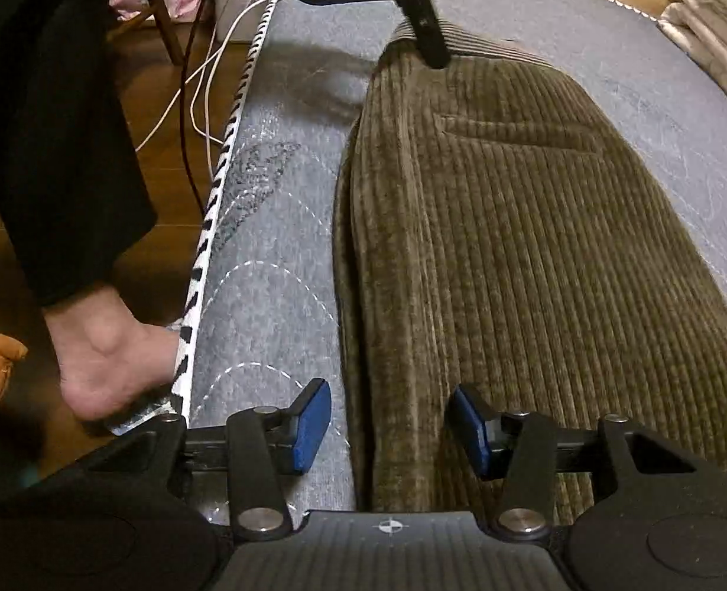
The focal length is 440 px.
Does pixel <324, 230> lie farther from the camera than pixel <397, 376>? Yes
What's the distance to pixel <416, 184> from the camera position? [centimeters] Approximately 21.6 cm
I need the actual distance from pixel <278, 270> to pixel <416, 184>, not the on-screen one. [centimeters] Approximately 8.1 cm
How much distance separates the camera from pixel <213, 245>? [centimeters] Approximately 20.2 cm
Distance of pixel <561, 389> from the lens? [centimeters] Approximately 16.6 cm
